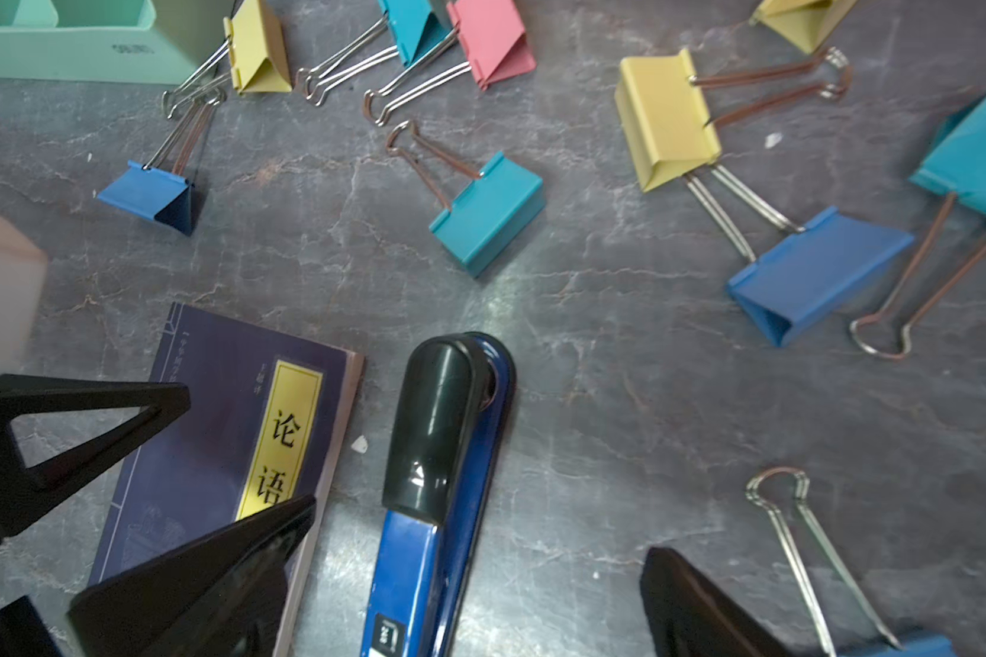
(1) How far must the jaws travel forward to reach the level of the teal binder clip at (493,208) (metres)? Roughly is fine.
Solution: 0.14 m in the pointing direction.
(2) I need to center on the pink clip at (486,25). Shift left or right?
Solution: The answer is right.
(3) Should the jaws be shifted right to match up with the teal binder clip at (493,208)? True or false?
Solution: True.
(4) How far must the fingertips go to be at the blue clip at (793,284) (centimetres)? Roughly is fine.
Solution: approx 17 cm
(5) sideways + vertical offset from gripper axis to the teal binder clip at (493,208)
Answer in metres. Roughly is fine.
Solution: Shift 0.02 m to the right and 0.06 m up.
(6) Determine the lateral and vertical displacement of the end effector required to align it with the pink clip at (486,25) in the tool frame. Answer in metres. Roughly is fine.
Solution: To center the pink clip at (486,25) on the tool axis, the gripper moves 0.01 m to the right and 0.14 m up.
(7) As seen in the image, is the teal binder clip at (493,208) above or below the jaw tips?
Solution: The teal binder clip at (493,208) appears above the jaw tips in the image.
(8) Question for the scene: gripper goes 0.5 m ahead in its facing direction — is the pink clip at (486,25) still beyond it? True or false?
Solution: False.
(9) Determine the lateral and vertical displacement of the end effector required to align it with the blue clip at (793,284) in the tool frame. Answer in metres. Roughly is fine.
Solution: To center the blue clip at (793,284) on the tool axis, the gripper moves 0.14 m to the right and 0.04 m up.
